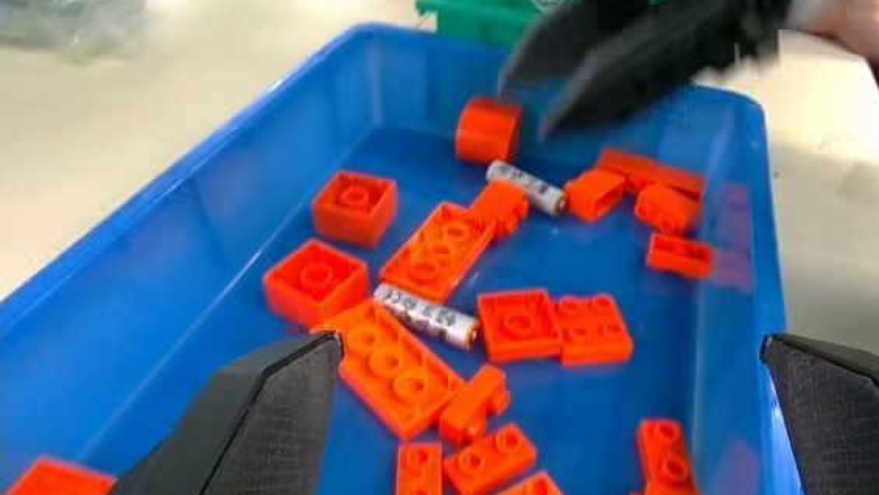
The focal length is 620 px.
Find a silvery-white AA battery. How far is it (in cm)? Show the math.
Position in the image: (548, 198)
Edge pixels: (488, 166), (564, 207)
Span in pixels = sqrt((564 - 488)^2 + (207 - 166)^2) = 86 px
Actual span: about 4.6 cm
Distance from the camera = focal length * actual span / span in pixels = 620 * 4.6 / 86 = 33.2 cm
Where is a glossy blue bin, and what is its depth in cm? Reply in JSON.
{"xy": [122, 327], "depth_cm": 20.8}
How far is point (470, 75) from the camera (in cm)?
33.9
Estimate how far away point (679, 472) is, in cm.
20.6
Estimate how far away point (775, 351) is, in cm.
10.0
